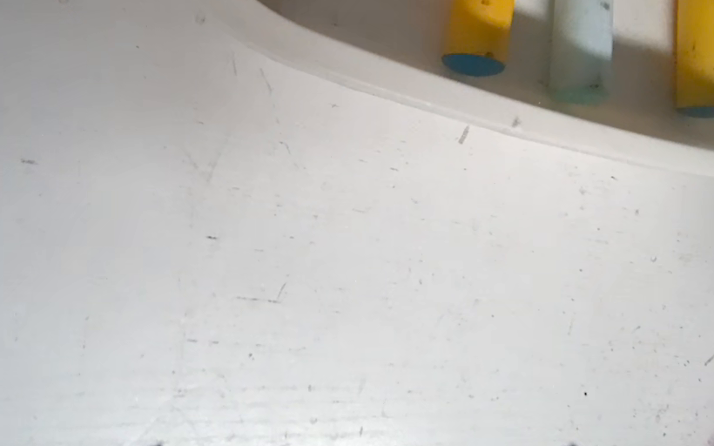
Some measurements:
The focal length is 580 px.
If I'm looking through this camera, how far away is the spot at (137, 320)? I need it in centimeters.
20.6 cm
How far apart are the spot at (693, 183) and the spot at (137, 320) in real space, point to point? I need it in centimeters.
27.4 cm
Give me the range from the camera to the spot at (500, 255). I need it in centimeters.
26.2 cm
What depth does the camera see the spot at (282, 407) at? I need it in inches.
9.1 in
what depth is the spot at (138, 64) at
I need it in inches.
7.7 in
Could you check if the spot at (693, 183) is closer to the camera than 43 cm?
yes
